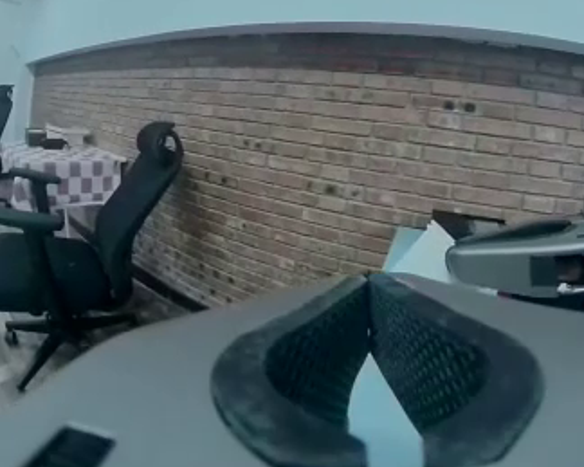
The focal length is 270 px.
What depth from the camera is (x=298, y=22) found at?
74.1 cm

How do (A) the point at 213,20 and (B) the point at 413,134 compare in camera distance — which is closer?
(B) the point at 413,134

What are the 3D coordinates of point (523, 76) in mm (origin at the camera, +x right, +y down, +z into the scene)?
(726, -455, 556)

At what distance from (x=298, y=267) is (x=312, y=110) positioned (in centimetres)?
63.6

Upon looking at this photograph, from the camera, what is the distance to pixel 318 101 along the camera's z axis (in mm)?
925

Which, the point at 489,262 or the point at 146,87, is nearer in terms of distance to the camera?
the point at 489,262

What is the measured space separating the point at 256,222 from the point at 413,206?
655 mm

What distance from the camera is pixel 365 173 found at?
3.028 ft

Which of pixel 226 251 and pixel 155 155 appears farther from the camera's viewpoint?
pixel 226 251

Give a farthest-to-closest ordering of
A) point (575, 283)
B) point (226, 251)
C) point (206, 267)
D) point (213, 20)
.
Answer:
point (206, 267)
point (226, 251)
point (213, 20)
point (575, 283)

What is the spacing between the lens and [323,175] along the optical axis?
1.002 metres

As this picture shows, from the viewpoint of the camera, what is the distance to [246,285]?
1.352m

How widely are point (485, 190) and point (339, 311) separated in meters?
0.893

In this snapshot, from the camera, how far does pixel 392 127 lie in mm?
826

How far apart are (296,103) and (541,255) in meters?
0.999

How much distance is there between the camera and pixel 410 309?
86mm

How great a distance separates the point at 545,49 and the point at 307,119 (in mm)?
902

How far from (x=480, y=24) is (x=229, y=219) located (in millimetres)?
1235

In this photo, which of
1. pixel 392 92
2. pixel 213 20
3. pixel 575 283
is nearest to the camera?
pixel 575 283

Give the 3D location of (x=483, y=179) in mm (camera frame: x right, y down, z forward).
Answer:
(614, -142, 733)

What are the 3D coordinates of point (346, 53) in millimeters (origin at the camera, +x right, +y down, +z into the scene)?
(175, -637, 814)

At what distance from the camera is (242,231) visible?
1.266m

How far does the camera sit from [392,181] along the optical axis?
885 millimetres
